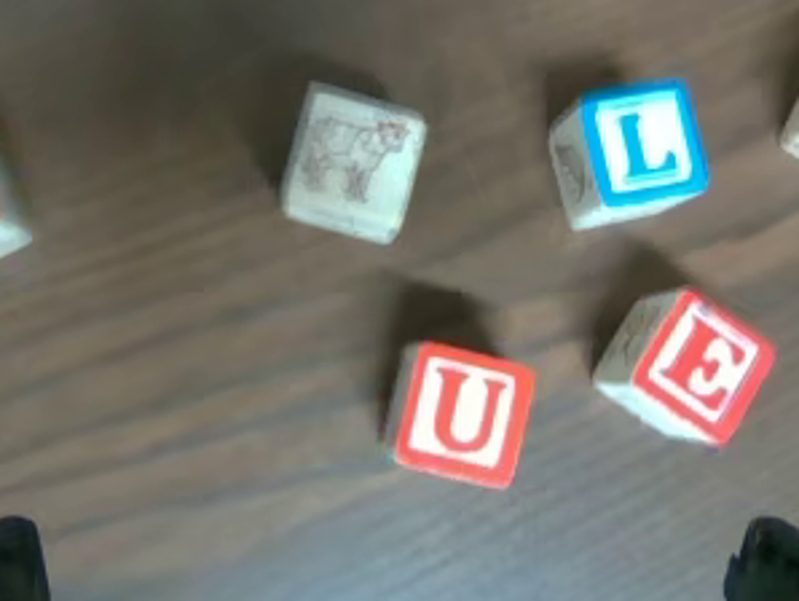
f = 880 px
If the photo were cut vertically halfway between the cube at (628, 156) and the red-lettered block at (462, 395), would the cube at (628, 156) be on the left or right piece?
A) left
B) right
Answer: B
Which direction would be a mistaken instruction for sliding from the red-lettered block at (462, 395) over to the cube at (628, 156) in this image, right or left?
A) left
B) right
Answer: A
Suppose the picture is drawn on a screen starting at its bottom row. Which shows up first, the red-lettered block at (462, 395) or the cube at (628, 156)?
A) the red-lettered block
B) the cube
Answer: A
